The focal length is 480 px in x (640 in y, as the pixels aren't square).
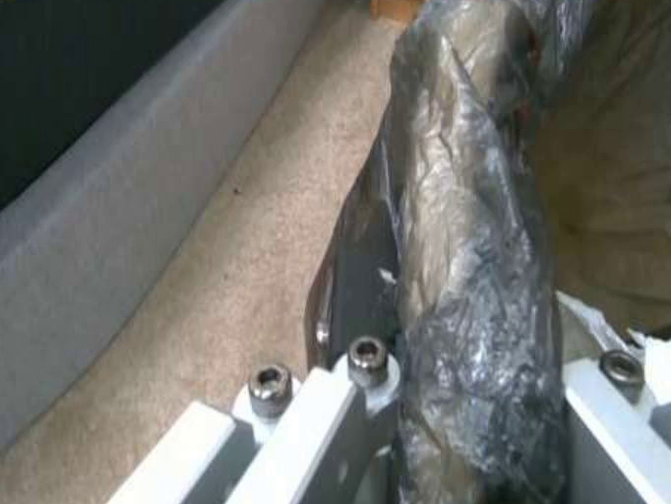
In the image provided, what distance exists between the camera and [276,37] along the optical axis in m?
0.790

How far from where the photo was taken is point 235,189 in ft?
2.448

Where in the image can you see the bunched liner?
(475,271)

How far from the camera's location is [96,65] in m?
0.479

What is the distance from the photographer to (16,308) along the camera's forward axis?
1.585 ft

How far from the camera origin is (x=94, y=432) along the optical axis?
564mm

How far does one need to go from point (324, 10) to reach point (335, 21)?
40mm

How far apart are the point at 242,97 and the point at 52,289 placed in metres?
0.342

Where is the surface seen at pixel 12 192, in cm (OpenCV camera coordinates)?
(-30.0, -4.2, 44.7)

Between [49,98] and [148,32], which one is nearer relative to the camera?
[49,98]

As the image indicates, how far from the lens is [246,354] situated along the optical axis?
60.3cm

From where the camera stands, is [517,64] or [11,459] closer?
[517,64]

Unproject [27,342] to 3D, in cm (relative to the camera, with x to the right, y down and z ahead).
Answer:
(-32.7, 7.2, 51.3)

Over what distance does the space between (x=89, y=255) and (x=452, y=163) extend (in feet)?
1.743

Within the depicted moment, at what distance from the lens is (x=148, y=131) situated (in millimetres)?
561

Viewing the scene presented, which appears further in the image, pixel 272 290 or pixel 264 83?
pixel 264 83

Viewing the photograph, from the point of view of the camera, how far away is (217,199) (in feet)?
2.413

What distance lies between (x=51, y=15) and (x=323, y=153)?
42.7 centimetres
